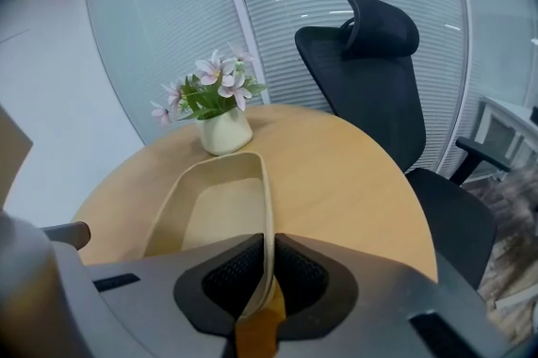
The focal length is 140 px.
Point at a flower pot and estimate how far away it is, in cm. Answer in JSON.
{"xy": [222, 133], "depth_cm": 25.0}
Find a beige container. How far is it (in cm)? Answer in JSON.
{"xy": [206, 201], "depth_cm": 16.3}
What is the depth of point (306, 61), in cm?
27.4
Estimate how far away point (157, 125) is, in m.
0.781
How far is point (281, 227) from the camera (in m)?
0.132
